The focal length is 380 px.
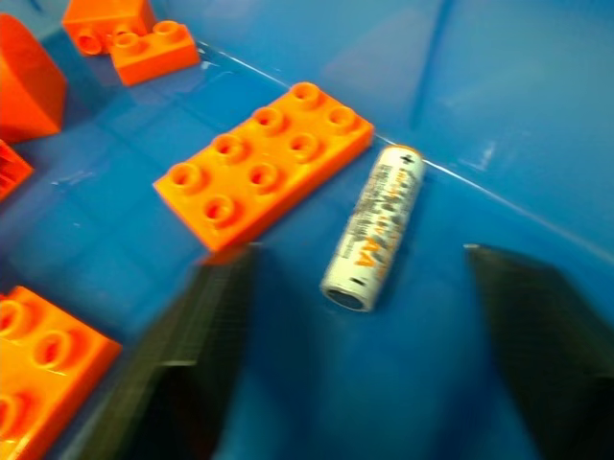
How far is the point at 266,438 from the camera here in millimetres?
81

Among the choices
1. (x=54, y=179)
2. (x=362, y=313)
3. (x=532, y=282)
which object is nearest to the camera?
(x=532, y=282)

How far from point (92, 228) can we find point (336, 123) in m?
0.081

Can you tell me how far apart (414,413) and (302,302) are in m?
0.036

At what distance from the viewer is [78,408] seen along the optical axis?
0.275ft

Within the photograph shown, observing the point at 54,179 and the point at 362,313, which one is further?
the point at 54,179

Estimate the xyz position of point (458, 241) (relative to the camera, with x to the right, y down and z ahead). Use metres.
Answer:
(0.043, 0.003, 0.106)

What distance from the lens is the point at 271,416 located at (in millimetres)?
83

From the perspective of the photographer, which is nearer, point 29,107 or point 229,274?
point 229,274

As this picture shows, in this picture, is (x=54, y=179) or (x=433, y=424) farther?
(x=54, y=179)

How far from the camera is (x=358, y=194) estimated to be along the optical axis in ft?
0.375

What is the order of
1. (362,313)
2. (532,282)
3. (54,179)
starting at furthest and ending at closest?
(54,179) → (362,313) → (532,282)

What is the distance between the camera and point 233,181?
0.356 ft

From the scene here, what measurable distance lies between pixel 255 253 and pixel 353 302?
2.7cm

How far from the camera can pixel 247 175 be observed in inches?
4.19

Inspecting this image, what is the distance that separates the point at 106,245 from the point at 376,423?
0.086m

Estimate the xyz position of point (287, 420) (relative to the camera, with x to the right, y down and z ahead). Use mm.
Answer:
(-4, 42, 83)

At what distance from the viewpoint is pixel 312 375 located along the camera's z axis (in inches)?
3.47

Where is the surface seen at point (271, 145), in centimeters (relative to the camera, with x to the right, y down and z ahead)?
(-1.0, -2.5, 11.5)

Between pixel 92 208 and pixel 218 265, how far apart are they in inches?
2.41

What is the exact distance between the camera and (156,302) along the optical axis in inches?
3.88

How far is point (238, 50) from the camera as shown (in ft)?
0.484

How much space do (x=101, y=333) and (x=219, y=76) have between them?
10.3cm
